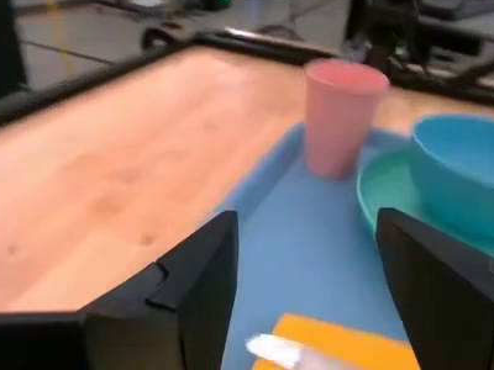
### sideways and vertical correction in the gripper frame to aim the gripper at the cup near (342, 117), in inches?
Go 2.5 inches to the right and 1.9 inches down.

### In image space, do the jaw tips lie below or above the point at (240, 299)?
In the photo, the jaw tips are above the point at (240, 299).

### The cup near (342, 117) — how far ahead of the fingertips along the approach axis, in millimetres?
I'd say 286 millimetres.

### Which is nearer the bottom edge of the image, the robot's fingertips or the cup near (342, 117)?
The robot's fingertips are nearer the bottom of the image than the cup near (342, 117).

